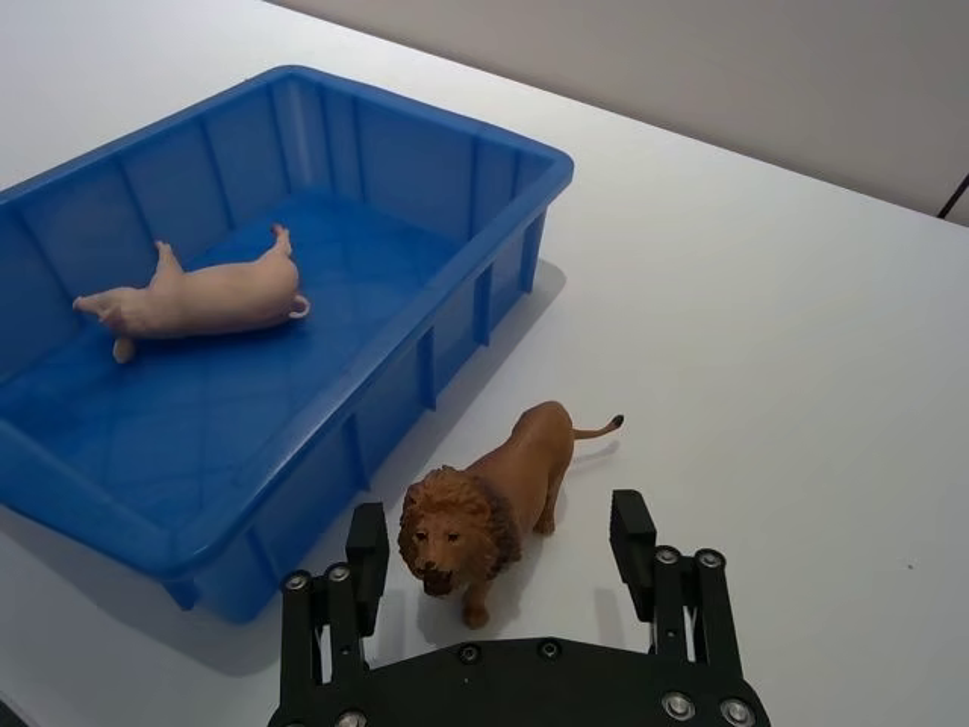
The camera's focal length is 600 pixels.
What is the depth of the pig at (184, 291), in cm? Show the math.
True span ≈ 8.7 cm
Endpoints: (92, 314), (296, 264)
Apparent span = √((296 − 92)² + (314 − 264)²) = 210 px
Depth = focal length × true span / apparent span = 600 × 8.7 / 210 = 24.9 cm
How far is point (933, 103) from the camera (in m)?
0.374
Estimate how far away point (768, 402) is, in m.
0.280
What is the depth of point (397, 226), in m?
0.346
